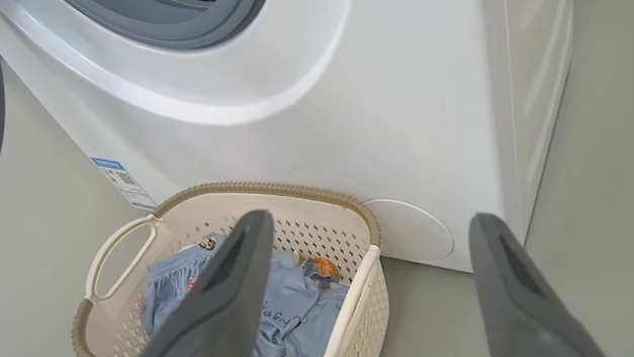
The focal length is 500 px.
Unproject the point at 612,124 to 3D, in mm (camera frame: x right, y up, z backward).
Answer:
(372, 66, -599)

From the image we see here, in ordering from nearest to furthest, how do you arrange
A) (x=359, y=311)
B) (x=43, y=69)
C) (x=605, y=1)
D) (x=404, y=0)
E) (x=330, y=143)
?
1. (x=404, y=0)
2. (x=359, y=311)
3. (x=330, y=143)
4. (x=43, y=69)
5. (x=605, y=1)

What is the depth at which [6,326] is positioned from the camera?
721 mm

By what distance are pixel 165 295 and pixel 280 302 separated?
11.6 cm

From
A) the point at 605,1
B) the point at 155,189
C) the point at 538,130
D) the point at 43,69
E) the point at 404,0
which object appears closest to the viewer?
the point at 404,0

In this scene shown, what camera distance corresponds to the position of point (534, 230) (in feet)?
1.76

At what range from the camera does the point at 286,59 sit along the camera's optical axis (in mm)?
415

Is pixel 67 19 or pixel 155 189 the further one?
pixel 155 189

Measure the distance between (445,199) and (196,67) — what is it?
263mm

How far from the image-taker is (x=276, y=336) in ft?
1.56

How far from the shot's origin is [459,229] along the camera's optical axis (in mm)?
455

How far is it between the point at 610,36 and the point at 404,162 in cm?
51.5

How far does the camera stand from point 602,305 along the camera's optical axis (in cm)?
45.6

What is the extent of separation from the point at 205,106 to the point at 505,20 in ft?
1.01

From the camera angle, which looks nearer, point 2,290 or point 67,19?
point 67,19

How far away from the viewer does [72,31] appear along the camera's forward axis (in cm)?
52.4

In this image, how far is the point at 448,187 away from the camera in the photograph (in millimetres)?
419

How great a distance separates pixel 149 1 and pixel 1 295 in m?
0.54

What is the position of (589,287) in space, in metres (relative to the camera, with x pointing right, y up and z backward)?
(0.264, -0.107, -0.473)

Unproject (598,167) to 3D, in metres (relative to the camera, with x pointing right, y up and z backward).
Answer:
(0.330, 0.012, -0.564)

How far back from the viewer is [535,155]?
50.4 cm

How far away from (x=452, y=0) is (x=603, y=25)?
602 mm

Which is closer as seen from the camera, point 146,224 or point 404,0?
point 404,0
